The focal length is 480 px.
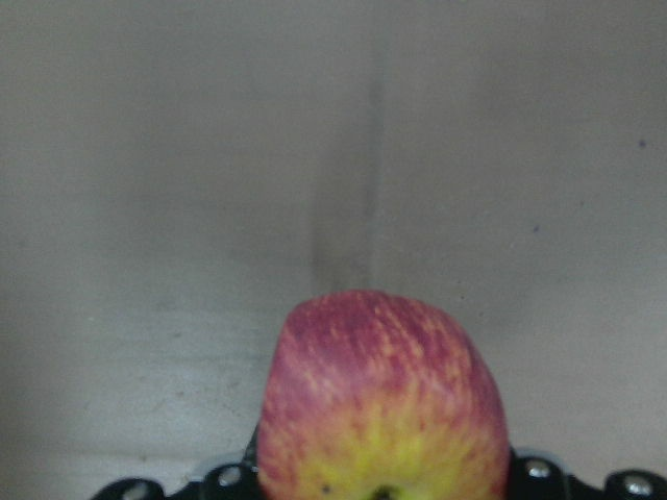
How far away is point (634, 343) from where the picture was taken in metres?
0.187

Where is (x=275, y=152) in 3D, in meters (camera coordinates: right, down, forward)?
(-0.024, -0.035, 0.177)

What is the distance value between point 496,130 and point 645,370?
111 mm

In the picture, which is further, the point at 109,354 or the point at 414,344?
the point at 109,354

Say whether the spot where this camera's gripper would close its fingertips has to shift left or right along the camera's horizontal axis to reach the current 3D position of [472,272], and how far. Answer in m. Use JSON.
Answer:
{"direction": "right", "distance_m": 0.040}

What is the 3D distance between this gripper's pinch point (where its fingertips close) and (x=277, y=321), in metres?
0.054

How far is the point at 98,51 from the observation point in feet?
0.565

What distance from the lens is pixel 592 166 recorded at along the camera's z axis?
17.7 cm

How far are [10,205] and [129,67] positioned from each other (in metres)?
0.070

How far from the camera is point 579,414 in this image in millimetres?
191

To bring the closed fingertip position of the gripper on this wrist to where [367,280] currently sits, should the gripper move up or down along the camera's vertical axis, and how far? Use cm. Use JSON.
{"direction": "up", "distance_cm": 4.7}

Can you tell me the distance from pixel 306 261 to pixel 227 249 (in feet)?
0.100

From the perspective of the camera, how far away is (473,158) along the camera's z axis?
17.7 centimetres

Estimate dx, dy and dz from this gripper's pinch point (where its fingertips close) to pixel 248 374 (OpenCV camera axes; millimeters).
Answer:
(-47, -10, 30)

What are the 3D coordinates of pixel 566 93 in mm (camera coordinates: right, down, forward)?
(82, -55, 173)

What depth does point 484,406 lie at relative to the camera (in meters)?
0.111

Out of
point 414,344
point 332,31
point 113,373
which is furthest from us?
point 113,373

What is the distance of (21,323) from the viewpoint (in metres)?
0.188

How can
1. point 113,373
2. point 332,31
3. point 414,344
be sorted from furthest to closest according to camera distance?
point 113,373 > point 332,31 > point 414,344

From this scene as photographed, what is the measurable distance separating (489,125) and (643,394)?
123 millimetres

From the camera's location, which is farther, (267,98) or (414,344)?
(267,98)

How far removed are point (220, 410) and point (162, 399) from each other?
0.078 ft

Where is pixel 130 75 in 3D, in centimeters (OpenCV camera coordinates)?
(-7.5, -6.2, 17.3)

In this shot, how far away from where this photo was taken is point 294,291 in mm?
185

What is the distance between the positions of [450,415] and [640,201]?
0.126 metres

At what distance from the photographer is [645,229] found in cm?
18.0
